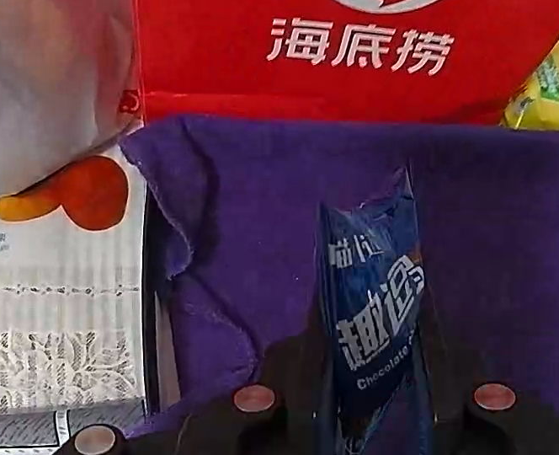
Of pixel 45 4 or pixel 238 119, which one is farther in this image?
pixel 238 119

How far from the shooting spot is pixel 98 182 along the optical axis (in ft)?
0.944

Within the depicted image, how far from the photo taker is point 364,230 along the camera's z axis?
10.1cm

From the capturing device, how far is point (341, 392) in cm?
9.8

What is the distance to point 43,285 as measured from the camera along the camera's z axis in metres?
0.250

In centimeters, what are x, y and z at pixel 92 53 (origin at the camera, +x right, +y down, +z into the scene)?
(-10.4, -9.0, 25.6)

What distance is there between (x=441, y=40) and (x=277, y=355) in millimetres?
204

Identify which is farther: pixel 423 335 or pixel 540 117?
pixel 540 117

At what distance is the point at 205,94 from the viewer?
26.6cm

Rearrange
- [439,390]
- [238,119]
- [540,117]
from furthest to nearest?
[540,117], [238,119], [439,390]

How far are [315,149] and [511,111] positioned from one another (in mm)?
145

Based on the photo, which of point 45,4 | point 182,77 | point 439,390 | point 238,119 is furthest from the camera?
point 238,119

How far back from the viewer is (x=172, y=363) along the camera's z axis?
0.228 metres

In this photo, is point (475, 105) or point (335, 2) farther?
point (475, 105)

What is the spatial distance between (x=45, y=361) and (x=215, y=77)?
16.6cm

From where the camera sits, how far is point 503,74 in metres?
0.264

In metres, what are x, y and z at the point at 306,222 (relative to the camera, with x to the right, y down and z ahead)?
(0.015, -0.002, 0.286)

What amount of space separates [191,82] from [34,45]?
8.4cm

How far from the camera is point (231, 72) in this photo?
254 millimetres

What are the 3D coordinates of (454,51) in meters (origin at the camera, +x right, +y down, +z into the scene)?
(0.090, -0.092, 0.249)

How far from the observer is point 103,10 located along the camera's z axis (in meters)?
0.272

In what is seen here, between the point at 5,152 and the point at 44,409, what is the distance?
0.124 m

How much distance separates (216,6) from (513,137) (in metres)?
0.204
